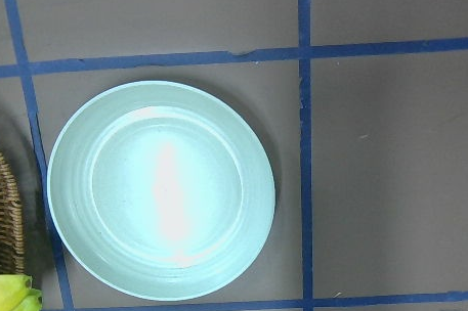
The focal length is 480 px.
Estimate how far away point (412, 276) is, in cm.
46.3
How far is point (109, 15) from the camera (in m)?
0.390
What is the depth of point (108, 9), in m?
0.389
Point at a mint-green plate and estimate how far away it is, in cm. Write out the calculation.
Pixel: (161, 187)
Edge pixels: (48, 190), (273, 190)
Apparent size = 273 - 48 = 225 px
True size: about 19.3 cm
Distance from the camera = focal length * true size / apparent size = 480 * 19.3 / 225 = 41.2 cm
